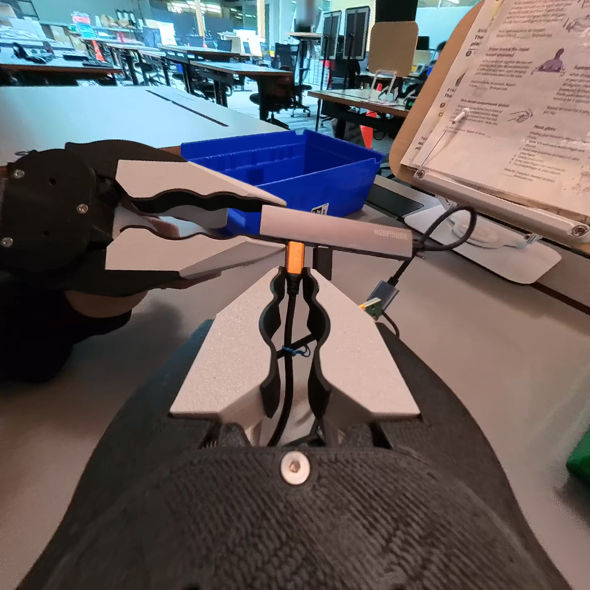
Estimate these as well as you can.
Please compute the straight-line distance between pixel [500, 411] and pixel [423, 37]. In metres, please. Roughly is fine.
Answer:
Roughly 6.7 metres in a straight line.
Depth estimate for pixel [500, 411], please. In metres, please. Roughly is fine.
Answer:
Somewhere near 0.2 metres.
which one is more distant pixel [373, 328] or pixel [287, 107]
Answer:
Pixel [287, 107] sits farther back.
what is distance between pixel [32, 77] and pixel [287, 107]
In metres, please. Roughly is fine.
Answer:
Roughly 2.6 metres in a straight line.
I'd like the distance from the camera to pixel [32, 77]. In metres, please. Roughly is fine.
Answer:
Maybe 1.9 metres.
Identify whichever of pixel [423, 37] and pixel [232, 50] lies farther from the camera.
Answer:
Pixel [423, 37] is the farther one.
